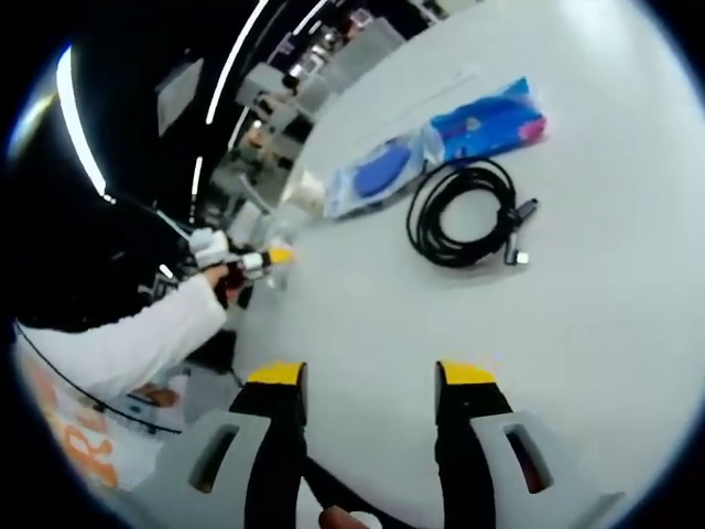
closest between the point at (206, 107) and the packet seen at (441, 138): The packet seen at (441, 138)
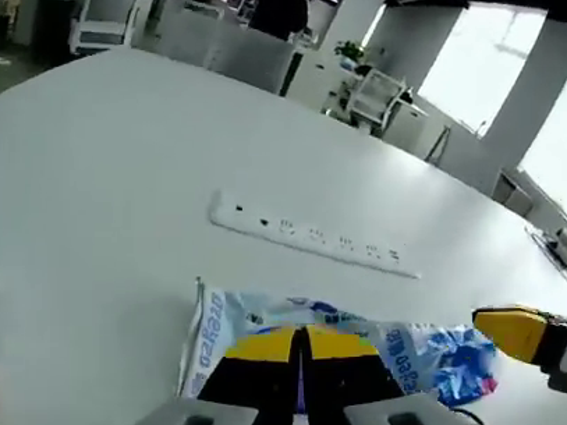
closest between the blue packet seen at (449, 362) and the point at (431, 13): The blue packet seen at (449, 362)
